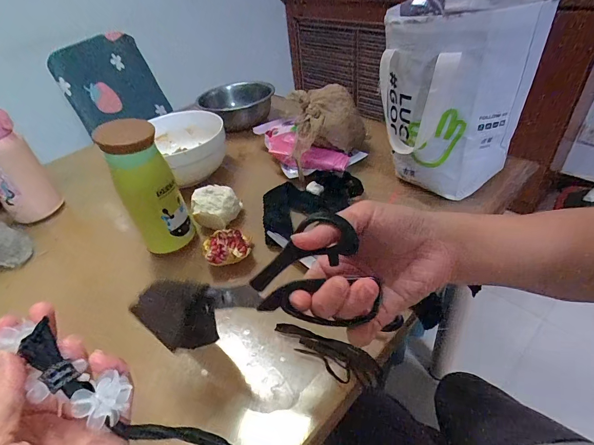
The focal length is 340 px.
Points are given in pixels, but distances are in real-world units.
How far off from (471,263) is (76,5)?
1.61 meters

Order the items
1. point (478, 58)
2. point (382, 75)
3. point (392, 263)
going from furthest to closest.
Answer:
point (382, 75) > point (478, 58) > point (392, 263)

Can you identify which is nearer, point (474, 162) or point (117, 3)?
point (474, 162)

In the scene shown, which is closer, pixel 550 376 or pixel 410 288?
pixel 410 288

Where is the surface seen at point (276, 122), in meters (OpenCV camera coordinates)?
(-0.040, -0.199, 0.671)

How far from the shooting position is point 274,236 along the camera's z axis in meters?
0.47

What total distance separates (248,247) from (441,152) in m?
0.29

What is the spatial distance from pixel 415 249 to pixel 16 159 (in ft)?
2.00

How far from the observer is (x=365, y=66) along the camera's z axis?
52.9 cm

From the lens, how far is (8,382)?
6.50 inches

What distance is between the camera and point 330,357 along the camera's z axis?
1.110 ft

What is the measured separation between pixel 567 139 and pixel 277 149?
1346mm

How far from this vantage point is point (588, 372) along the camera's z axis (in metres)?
0.88

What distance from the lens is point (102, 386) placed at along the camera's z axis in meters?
0.18

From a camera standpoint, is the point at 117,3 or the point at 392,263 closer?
the point at 392,263

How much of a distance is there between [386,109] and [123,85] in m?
1.17

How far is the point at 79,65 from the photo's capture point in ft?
3.74

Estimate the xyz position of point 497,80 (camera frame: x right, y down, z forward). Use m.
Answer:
(0.240, -0.170, 0.404)

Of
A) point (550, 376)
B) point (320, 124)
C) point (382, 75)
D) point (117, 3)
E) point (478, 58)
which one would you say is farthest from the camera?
point (117, 3)

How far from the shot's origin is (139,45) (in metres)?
1.30

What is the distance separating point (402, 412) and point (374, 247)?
0.45 m

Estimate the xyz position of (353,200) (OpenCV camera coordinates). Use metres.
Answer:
(0.089, -0.035, 0.535)

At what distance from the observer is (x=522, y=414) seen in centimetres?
55.3
